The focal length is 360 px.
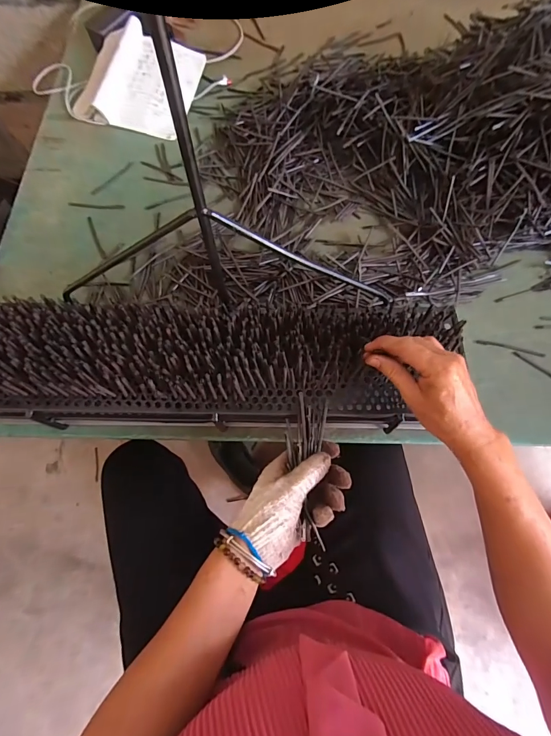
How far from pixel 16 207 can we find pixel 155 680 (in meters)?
0.730

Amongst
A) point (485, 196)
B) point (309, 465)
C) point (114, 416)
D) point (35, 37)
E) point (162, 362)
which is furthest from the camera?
point (35, 37)

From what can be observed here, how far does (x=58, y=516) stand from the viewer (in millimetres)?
975

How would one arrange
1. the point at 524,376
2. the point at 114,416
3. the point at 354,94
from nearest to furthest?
the point at 114,416
the point at 524,376
the point at 354,94

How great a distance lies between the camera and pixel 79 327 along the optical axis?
416 mm

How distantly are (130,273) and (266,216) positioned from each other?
246 mm

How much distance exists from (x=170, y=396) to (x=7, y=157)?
4.895 feet

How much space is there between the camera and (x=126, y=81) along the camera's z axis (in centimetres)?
70.5

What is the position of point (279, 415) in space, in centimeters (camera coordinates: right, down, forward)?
(0.5, 5.5, 41.3)

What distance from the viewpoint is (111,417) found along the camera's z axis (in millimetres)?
462

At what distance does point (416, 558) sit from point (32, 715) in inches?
44.05

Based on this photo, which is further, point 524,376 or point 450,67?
point 450,67

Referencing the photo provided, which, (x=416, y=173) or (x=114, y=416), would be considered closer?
(x=114, y=416)

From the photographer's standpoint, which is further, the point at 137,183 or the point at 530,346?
the point at 137,183

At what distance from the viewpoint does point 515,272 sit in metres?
0.572

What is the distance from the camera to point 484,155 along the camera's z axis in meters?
0.563

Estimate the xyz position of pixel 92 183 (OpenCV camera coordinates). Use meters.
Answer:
(-0.339, -0.341, 0.658)

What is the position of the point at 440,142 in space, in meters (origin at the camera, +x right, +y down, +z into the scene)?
(0.272, -0.372, 0.587)

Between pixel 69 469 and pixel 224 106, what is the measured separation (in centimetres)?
102.2

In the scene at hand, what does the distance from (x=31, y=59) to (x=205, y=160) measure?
85.0 cm

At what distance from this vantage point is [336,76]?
659mm

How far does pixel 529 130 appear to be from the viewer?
526 millimetres

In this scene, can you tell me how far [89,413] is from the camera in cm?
45.2
